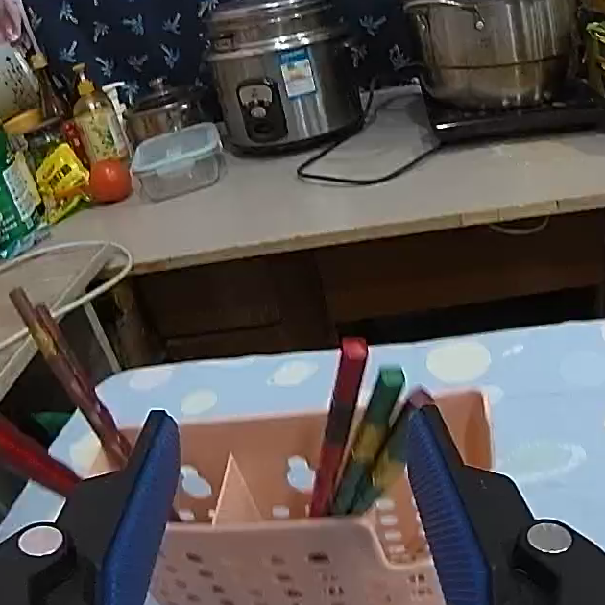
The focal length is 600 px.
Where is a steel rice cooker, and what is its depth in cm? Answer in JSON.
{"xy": [280, 56], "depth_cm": 88.6}
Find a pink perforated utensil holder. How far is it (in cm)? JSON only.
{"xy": [259, 584], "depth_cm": 24.0}
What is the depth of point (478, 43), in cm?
75.9
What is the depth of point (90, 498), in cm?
8.8
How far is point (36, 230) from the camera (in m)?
0.899
